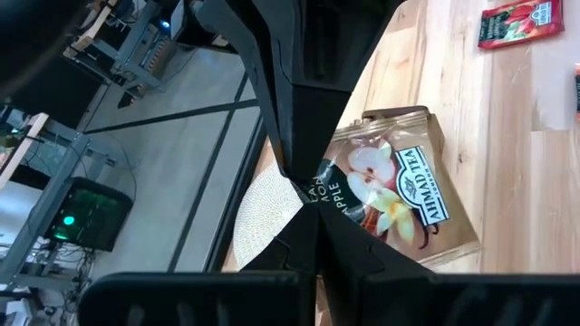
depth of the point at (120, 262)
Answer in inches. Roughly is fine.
About 90 inches from the camera.
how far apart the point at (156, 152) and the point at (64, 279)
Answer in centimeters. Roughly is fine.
About 133 centimeters.
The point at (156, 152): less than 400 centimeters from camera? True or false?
True.
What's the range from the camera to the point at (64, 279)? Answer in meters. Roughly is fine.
Estimated at 2.52 meters.
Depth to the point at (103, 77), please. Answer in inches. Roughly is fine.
It's 142 inches away.
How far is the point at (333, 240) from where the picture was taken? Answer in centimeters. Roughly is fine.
It's roughly 8 centimeters from the lens.
